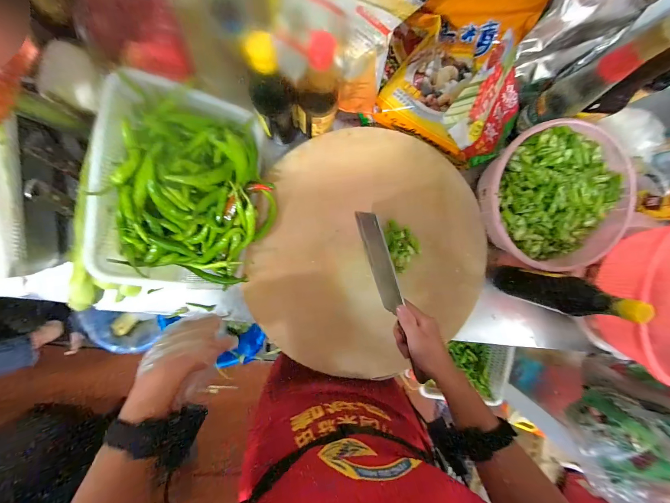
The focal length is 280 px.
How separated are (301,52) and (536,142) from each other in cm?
43.4

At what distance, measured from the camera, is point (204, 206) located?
1.490 feet

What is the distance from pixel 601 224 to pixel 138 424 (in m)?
0.765

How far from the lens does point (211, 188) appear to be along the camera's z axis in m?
0.473

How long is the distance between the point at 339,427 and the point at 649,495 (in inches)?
25.07

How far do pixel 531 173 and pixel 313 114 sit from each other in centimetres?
38.0

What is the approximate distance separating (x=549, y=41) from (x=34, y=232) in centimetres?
88.4

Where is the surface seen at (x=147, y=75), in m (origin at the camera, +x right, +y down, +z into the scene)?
(-0.276, -0.258, 0.414)

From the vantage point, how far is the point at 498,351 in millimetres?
1101

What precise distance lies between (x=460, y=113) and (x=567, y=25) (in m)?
0.192

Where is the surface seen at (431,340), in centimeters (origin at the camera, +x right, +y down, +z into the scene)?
(14.4, 13.3, 41.9)

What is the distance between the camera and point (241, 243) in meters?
0.487

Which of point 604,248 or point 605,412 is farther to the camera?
point 605,412

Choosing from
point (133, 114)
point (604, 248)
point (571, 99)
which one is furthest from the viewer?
point (604, 248)

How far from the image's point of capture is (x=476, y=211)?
0.536 metres

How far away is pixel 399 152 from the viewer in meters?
0.510

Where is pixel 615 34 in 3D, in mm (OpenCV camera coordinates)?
(461, -357, 463)

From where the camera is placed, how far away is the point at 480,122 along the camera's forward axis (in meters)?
0.479

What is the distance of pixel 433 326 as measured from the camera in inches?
16.71

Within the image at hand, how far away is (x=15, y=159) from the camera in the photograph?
42.0 cm

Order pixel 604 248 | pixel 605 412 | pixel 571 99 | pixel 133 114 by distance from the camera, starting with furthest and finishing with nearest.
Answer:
pixel 605 412, pixel 604 248, pixel 571 99, pixel 133 114

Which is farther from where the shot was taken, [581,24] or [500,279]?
[500,279]

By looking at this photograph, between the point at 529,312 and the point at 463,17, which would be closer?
the point at 463,17
